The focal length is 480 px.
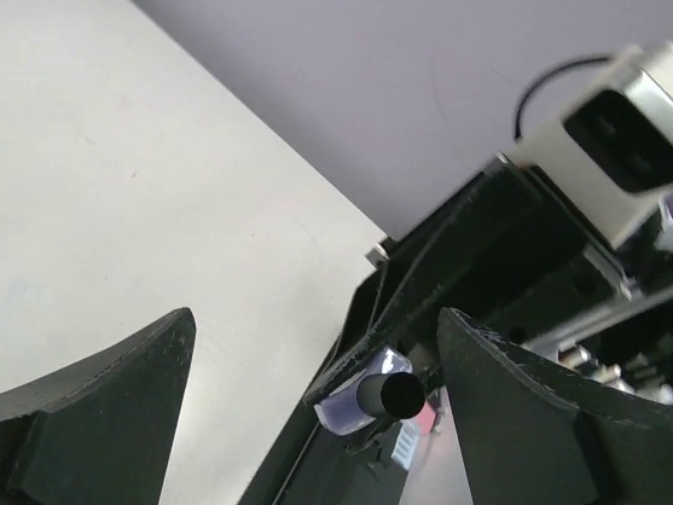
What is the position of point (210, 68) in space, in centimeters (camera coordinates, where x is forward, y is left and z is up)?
(86.9, 23.2, 33.9)

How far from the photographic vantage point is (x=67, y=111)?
603 millimetres

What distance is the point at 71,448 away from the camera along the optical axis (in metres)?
0.076

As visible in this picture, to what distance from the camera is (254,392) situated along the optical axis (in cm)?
54.1

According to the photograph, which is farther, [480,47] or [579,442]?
[480,47]

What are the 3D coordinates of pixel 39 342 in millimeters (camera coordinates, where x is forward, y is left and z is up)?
(440, 286, -86)

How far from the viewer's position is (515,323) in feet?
0.638

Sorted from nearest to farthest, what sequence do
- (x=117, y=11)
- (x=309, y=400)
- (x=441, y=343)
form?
(x=441, y=343)
(x=309, y=400)
(x=117, y=11)

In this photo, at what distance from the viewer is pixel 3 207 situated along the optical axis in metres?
0.490

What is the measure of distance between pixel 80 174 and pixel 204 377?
0.290 meters

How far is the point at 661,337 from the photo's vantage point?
1.955 m

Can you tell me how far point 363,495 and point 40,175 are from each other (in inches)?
20.66

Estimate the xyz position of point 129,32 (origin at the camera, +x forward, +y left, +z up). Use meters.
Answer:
(0.756, 0.335, 0.356)

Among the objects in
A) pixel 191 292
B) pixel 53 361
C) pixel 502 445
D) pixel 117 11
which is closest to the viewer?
pixel 502 445

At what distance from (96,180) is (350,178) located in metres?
0.447

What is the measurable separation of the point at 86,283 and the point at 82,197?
116mm

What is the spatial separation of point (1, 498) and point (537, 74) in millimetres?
757

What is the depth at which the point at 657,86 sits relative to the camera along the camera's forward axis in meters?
0.156

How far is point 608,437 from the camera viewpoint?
61 millimetres

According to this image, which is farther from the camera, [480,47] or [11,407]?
[480,47]

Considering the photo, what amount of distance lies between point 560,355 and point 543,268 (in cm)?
76.0

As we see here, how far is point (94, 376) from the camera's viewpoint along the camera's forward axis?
0.292 feet

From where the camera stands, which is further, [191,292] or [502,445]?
[191,292]
